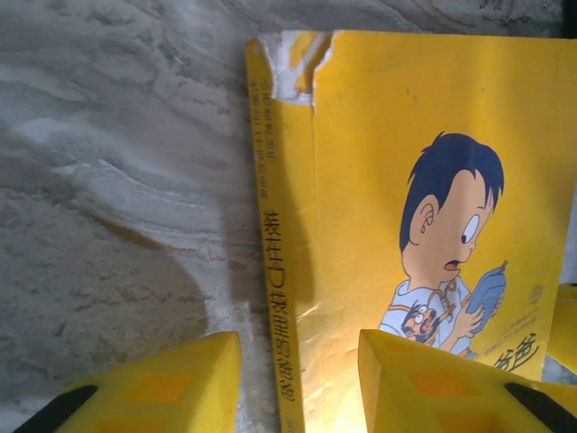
Please estimate how far the yellow book @ column 379, row 135 lies from the point at column 127, row 355. Use a full sentence.
Answer:
The yellow book @ column 379, row 135 and the point at column 127, row 355 are 8.2 centimetres apart.
distance from camera to the yellow book @ column 379, row 135? Use a full sentence.
Answer:
In camera coordinates, the yellow book @ column 379, row 135 has a depth of 9.0 centimetres.
Can you tell how far the point at column 76, row 398 is from the camera? Use a full sentence.
Answer:
From where the picture was taken, the point at column 76, row 398 is about 6.1 centimetres away.
Depth reading at the point at column 187, row 283? Use a full sentence.
Answer:
The distance from the camera to the point at column 187, row 283 is 8.8 centimetres.
Tell me the distance between the camera and the point at column 371, row 309. Use a full sentence.
Answer:
The distance between the lens and the point at column 371, row 309 is 10.6 centimetres.
How far does the camera sit from the point at column 407, row 314? Use a full sentence.
Answer:
Along the camera's viewing axis, the point at column 407, row 314 is 11.6 centimetres out.
What's the camera depth reading for the point at column 37, row 329? Use a full sentence.
Answer:
The camera sees the point at column 37, row 329 at a depth of 7.2 centimetres.
